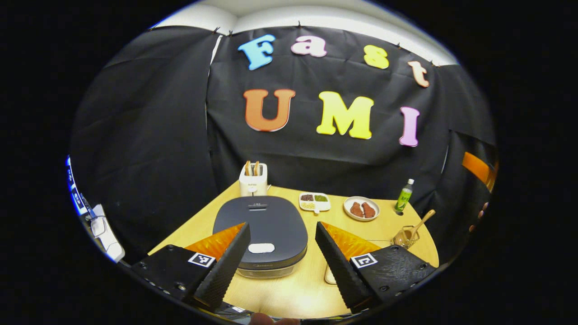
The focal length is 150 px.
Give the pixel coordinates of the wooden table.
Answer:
(289,293)

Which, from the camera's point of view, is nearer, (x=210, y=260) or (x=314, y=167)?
(x=210, y=260)

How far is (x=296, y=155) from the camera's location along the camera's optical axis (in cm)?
89.8

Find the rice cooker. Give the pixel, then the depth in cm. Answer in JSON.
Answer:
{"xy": [262, 235], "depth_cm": 25.8}

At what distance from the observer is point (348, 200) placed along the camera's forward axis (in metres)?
0.71

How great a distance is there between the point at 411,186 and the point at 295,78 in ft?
3.11

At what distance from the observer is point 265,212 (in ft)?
1.11

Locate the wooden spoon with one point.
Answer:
(422, 221)

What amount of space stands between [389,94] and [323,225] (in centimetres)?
95.5

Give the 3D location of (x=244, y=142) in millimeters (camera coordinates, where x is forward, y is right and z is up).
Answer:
(904, -291, 165)

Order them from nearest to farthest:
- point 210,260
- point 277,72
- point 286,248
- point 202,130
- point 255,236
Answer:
point 210,260
point 286,248
point 255,236
point 277,72
point 202,130

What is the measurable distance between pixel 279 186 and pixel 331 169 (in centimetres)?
36.9

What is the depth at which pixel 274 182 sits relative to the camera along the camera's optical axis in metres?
0.97

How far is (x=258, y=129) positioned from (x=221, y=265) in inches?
35.07

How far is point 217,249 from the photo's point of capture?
8.1 centimetres

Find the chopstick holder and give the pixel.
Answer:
(404, 236)

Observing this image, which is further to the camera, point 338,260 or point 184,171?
point 184,171

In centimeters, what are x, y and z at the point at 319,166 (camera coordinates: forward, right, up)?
(89.3, 19.0, -1.2)

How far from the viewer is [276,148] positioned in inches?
35.57

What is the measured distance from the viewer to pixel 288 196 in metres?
0.77

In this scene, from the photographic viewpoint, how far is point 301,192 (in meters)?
0.80
